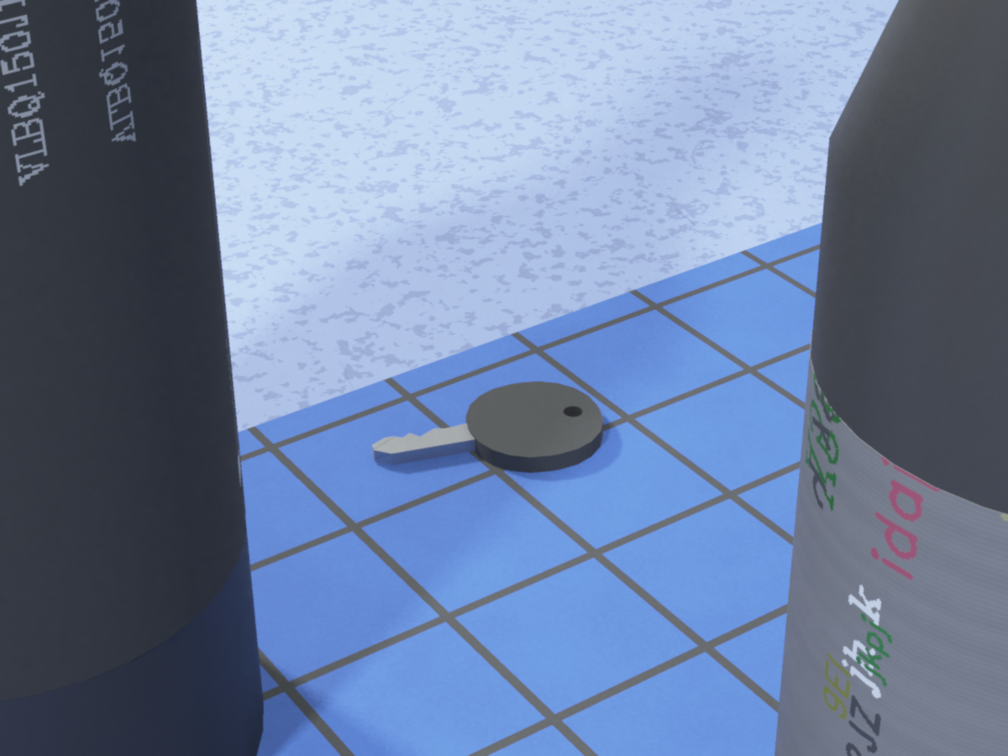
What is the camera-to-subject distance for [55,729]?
0.282 m

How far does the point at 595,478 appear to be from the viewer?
39.0cm

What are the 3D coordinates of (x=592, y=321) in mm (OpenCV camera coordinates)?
(20, -13, 441)

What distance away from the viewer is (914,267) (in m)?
0.182

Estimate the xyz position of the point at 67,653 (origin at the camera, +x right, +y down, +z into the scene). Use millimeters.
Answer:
(-61, 38, 277)

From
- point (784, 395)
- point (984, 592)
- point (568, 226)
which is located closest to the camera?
point (984, 592)

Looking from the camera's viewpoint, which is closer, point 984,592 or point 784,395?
point 984,592

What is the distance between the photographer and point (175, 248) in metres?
0.264

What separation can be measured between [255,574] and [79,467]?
10.5 cm

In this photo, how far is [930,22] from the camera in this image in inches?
7.14

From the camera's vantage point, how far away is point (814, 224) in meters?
0.483

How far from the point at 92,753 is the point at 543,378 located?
0.524 feet

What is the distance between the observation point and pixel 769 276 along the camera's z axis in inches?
18.02

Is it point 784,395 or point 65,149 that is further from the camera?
point 784,395

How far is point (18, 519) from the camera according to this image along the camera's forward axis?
0.861 feet

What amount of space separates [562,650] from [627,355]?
0.325 feet

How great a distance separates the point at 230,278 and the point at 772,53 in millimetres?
191
